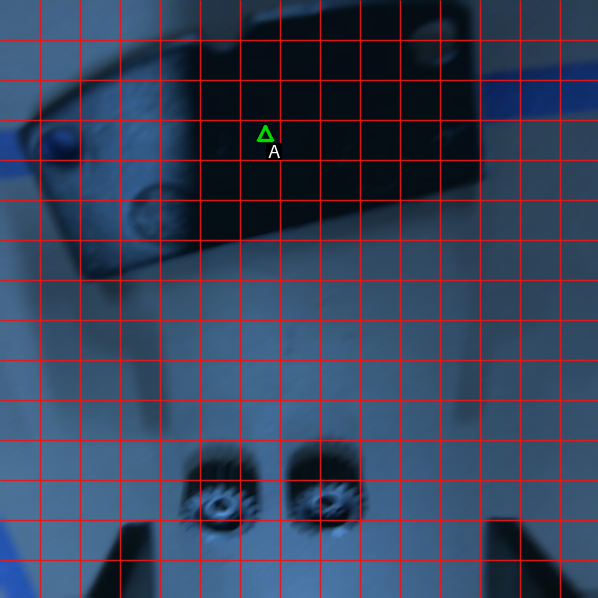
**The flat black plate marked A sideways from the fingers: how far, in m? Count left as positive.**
0.013

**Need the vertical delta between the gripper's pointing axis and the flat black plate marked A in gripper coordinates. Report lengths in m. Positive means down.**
-0.098

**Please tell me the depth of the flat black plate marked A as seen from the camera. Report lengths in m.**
0.121

